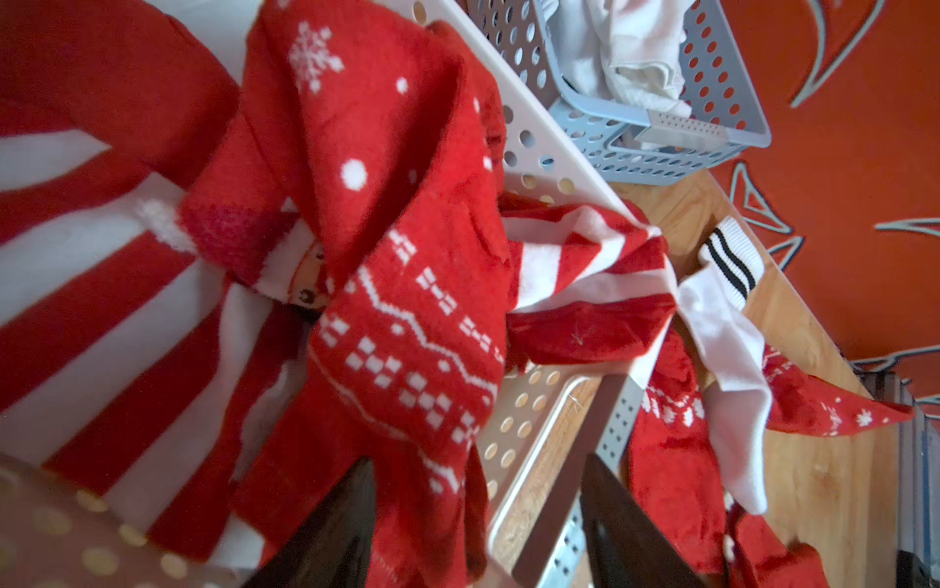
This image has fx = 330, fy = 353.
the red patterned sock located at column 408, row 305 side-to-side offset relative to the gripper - left by 0.017m
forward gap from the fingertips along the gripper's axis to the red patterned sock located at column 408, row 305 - 0.012m
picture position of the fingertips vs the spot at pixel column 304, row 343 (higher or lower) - lower
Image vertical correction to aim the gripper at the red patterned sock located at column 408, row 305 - up
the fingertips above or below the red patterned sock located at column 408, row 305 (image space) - below
